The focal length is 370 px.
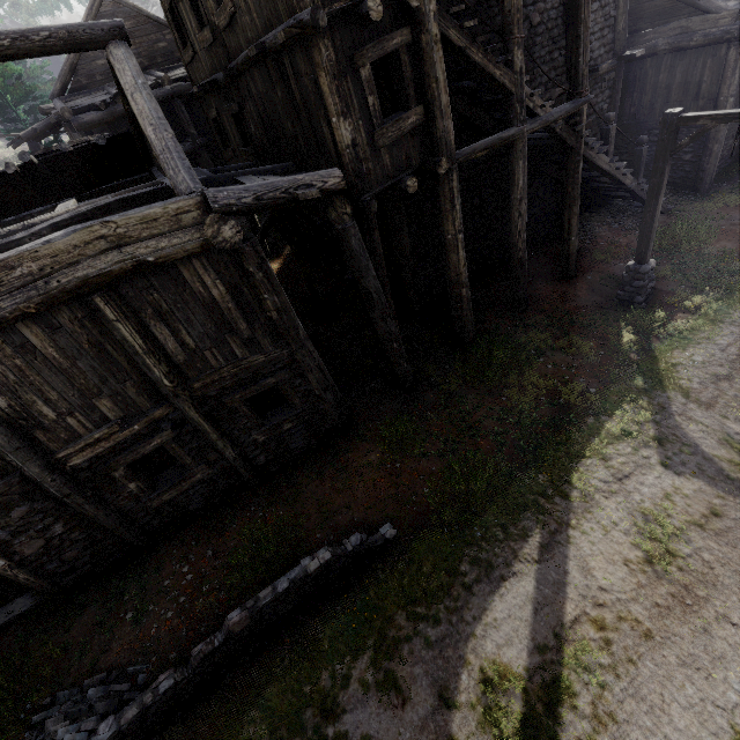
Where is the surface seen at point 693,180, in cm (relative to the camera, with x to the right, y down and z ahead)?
(1286, -752, 1473)

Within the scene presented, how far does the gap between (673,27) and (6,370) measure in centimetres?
2198

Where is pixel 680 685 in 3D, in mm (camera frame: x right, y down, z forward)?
(3854, 3912, 4594)

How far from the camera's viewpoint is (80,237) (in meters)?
5.35

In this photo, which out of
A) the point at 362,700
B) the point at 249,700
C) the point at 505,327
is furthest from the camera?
the point at 505,327

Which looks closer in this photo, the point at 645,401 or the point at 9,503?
the point at 9,503

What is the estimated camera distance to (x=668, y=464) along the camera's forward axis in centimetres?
687

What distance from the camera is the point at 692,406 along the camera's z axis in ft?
25.3

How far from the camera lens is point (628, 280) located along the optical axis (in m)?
10.5

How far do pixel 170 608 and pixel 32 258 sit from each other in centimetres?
624

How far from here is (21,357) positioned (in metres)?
5.60

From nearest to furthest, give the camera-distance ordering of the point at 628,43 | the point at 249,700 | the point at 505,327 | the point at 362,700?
the point at 362,700, the point at 249,700, the point at 505,327, the point at 628,43

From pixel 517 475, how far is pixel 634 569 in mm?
2273

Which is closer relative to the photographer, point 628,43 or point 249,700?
point 249,700

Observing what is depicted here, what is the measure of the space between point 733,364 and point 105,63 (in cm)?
2684

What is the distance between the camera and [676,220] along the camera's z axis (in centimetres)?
1378

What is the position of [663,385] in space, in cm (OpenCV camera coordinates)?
(658, 35, 830)

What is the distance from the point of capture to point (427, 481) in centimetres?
782

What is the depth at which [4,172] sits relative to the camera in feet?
31.4

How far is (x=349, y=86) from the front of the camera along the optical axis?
670cm

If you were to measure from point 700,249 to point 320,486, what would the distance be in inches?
560

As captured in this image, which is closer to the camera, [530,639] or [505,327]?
[530,639]

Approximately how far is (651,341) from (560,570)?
6.88m
